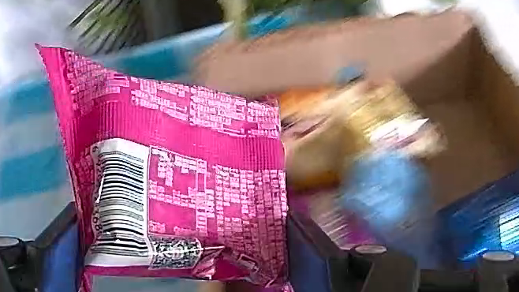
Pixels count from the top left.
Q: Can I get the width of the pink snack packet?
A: 5.1 cm
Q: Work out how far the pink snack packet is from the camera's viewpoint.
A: 13.4 cm
